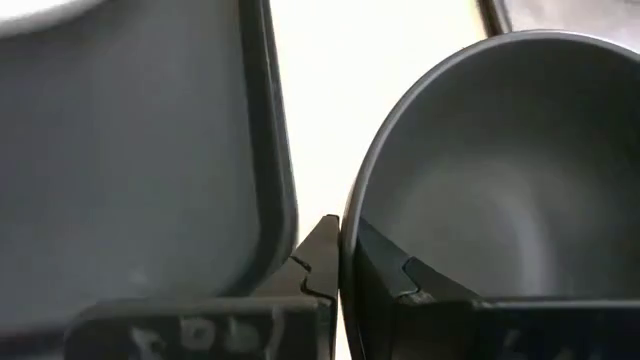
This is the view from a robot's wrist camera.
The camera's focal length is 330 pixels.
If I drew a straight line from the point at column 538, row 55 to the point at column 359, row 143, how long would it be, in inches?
approximately 6.1 inches
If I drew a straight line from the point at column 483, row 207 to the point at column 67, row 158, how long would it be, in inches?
approximately 8.9 inches
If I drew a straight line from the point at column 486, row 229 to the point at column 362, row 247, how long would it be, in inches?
approximately 3.2 inches
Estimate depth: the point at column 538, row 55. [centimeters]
approximately 10.9 centimeters
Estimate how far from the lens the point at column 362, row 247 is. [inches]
approximately 3.2 inches
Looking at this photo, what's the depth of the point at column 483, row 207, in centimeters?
approximately 13.7 centimeters
